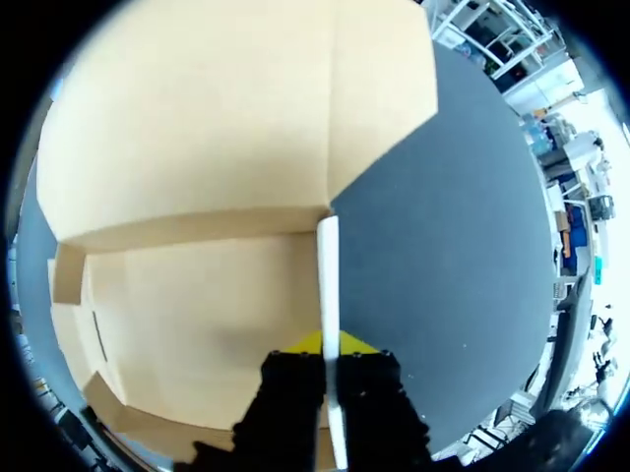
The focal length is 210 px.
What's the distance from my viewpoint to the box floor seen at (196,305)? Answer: 10.3 cm.
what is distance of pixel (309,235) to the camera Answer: 10.7 cm.
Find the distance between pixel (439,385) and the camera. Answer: 13.1 cm.
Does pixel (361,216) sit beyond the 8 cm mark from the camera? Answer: Yep.
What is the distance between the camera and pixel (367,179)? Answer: 12.9 cm.
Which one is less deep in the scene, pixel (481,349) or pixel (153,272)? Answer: Pixel (153,272).
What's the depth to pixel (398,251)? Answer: 13.0 cm.
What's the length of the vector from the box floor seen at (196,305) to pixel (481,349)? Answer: 24.3 cm.
